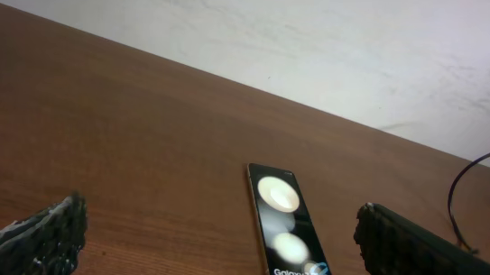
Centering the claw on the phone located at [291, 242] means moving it 68 mm right and 190 mm down.
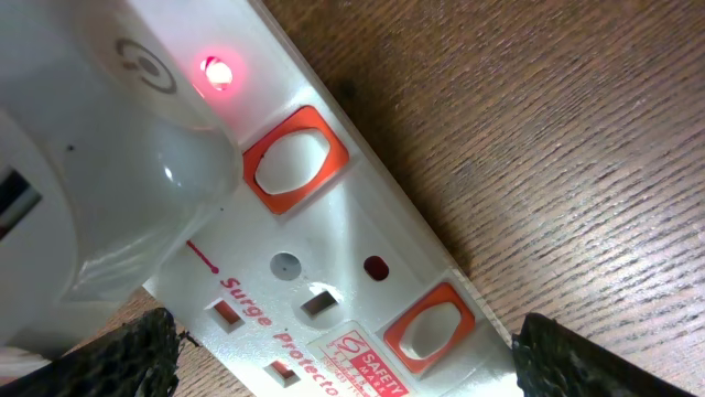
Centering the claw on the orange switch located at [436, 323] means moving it 22 mm right and 5 mm up.
